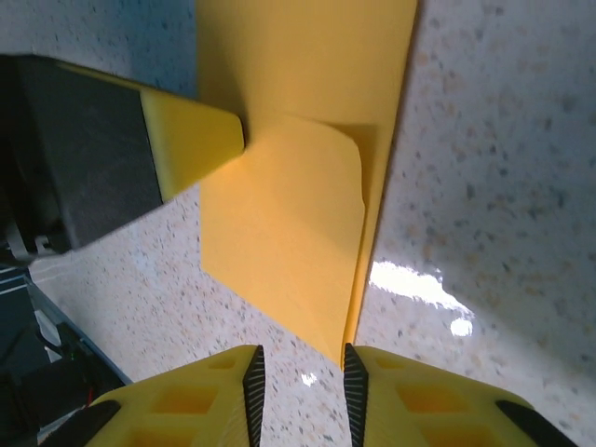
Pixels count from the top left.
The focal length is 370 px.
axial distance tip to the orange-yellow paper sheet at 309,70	58 millimetres
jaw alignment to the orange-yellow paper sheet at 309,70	right: 2 millimetres, up: 66 millimetres
